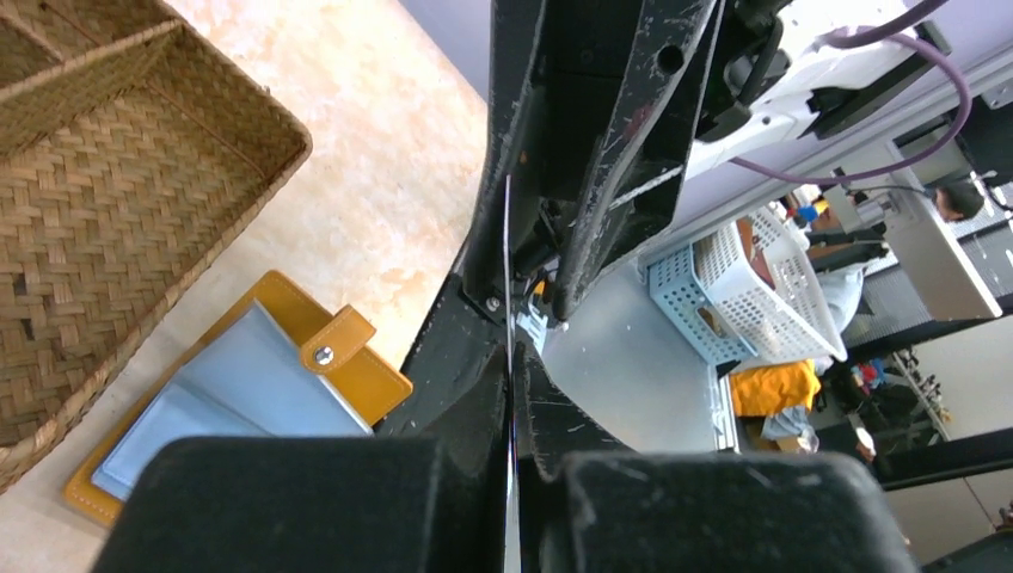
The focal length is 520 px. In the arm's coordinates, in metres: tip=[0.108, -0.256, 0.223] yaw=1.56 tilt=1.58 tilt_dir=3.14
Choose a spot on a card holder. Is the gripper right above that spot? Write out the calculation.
Card holder: at (363, 379)
Going straight down, the gripper lands at: (223, 514)
Offset right in the picture ≈ 0.033 m
Offset up in the picture ≈ 0.071 m
Picture right, in the arm's axes = (cos(yaw), sin(yaw)) = (cos(1.56), sin(1.56)) = (0.011, 1.000)
Picture up, in the arm's axes = (-sin(yaw), cos(yaw)) = (-1.000, 0.011)
Move = offset right × picture right + offset up × picture up = 0.033 × (0.011, 1.000) + 0.071 × (-1.000, 0.011) = (-0.071, 0.034) m
New position = tip + move = (0.108, -0.256) + (-0.071, 0.034) = (0.037, -0.222) m
Length of the move = √((-0.071)² + 0.034²) = 0.079 m
Lined up (within 0.02 m)? 0.079 ≥ 0.02, so no
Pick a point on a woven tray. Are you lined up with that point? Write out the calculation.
Woven tray: at (153, 148)
Going straight down, the gripper lands at: (223, 514)
Offset right in the picture ≈ -0.119 m
Offset up in the picture ≈ 0.194 m
Picture right, in the arm's axes = (cos(yaw), sin(yaw)) = (cos(1.56), sin(1.56)) = (0.011, 1.000)
Picture up, in the arm's axes = (-sin(yaw), cos(yaw)) = (-1.000, 0.011)
Move = offset right × picture right + offset up × picture up = -0.119 × (0.011, 1.000) + 0.194 × (-1.000, 0.011) = (-0.195, -0.117) m
New position = tip + move = (0.108, -0.256) + (-0.195, -0.117) = (-0.087, -0.373) m
Length of the move = √((-0.195)² + (-0.117)²) = 0.227 m
Lined up (within 0.02 m)? 0.227 ≥ 0.02, so no
